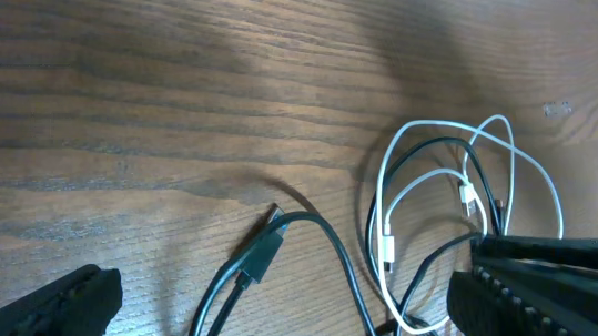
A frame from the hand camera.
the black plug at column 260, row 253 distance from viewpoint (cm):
19.0
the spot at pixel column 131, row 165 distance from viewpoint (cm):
15.7
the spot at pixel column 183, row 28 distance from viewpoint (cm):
17.3
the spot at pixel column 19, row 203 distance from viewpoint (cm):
13.3
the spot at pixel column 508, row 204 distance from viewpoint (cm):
35.5
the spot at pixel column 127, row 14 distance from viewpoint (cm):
15.8
